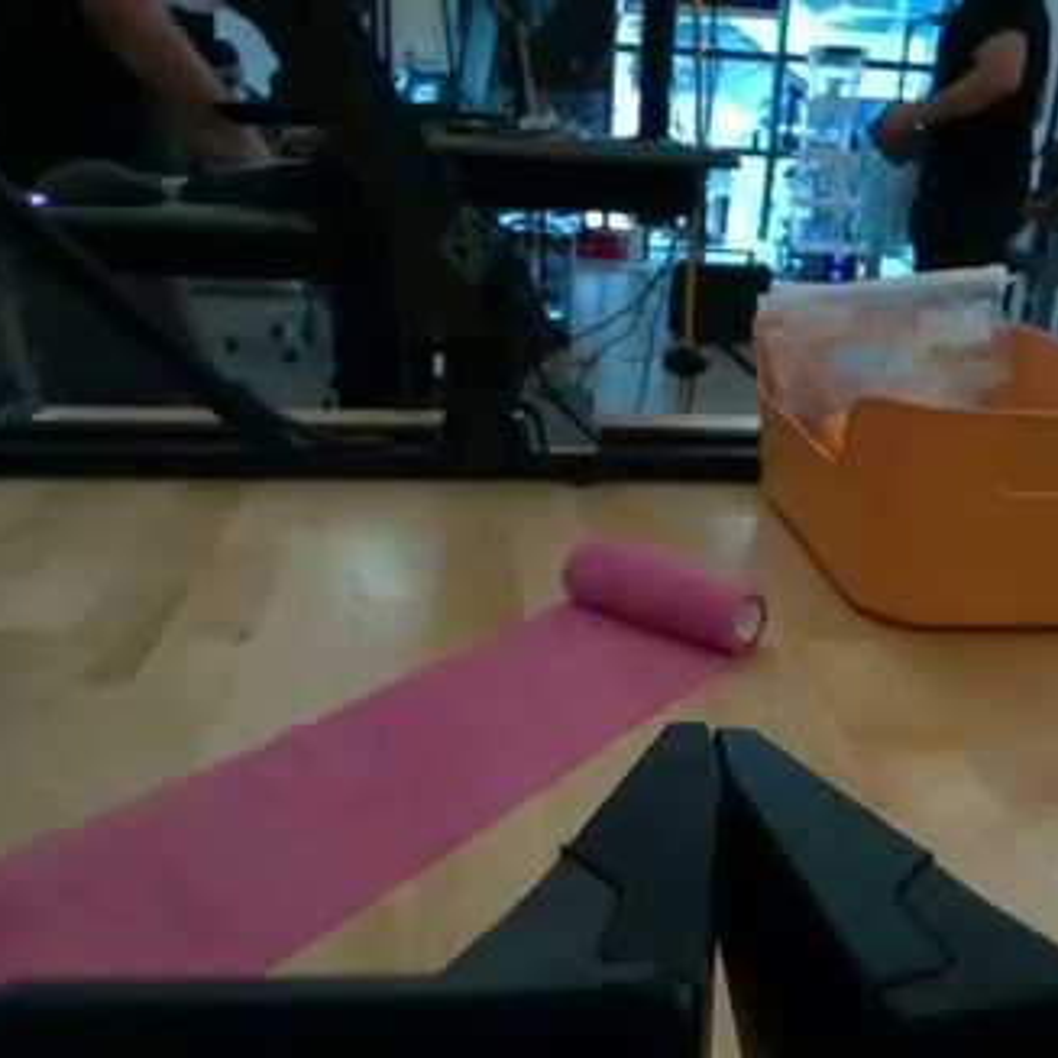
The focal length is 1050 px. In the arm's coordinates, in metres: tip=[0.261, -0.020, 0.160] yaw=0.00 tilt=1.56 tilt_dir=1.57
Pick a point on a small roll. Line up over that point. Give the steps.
Small roll: pixel (668, 600)
Going straight down, the gripper lands: below the image
Offset right in the image: about 0.024 m
Offset up in the image: about 0.375 m
Image right, in the arm's axes = (cos(yaw), sin(yaw)) = (cos(0.00), sin(0.00)) = (1.000, 0.000)
Image up, in the arm's axes = (-sin(yaw), cos(yaw)) = (0.000, 1.000)
Move = offset right * image right + offset up * image up = 0.024 * (1.000, 0.000) + 0.375 * (0.000, 1.000) = (0.024, 0.375) m
Goal = tip + move = (0.261, -0.020) + (0.024, 0.375) = (0.285, 0.355) m
Length of the move = sqrt(0.024^2 + 0.375^2) = 0.376 m
Lined up before the move (within 0.02 m)? 0.376 >= 0.02, so no
